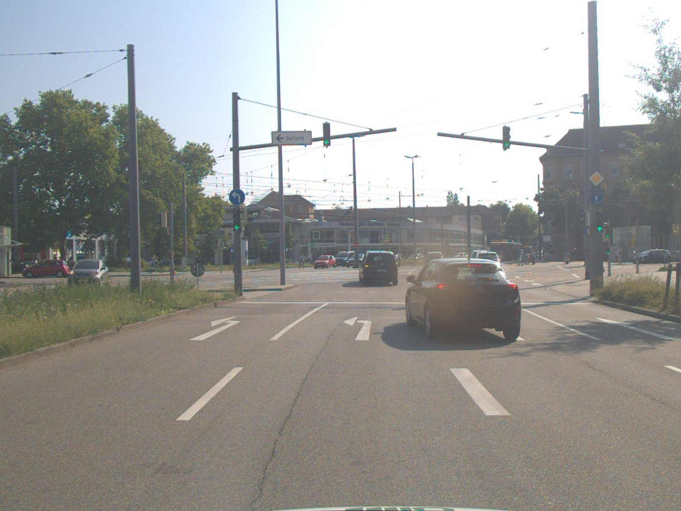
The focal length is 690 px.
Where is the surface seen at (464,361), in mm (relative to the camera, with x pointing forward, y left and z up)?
(9997, -1819, -1475)

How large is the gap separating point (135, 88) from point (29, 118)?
64.1m

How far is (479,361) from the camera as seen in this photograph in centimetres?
991

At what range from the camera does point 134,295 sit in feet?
57.5

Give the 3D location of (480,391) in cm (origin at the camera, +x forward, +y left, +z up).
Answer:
(776, -159, -147)

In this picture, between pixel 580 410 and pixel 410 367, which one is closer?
pixel 580 410

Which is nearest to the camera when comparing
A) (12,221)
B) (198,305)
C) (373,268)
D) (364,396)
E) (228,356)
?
(364,396)

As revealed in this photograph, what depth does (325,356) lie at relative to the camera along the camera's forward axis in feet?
33.8

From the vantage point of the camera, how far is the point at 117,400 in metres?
7.17

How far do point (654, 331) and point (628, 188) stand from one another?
282 inches

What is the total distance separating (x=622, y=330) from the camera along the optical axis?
1416 cm

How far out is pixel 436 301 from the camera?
11.6 meters

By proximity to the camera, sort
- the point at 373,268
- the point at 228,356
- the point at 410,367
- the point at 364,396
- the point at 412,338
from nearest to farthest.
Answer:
1. the point at 364,396
2. the point at 410,367
3. the point at 228,356
4. the point at 412,338
5. the point at 373,268

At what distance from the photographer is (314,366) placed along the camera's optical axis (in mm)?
9462

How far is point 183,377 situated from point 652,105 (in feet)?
49.7

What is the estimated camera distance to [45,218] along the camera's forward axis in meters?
80.8

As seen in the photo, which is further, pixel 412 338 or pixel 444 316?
pixel 412 338

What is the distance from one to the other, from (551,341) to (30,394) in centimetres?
854

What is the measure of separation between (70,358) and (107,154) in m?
70.3

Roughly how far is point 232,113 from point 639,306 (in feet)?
51.0

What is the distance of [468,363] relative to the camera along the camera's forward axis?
31.4 ft

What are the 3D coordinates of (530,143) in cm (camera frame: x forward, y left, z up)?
(2636, -735, 412)

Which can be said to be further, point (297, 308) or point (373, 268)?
point (373, 268)
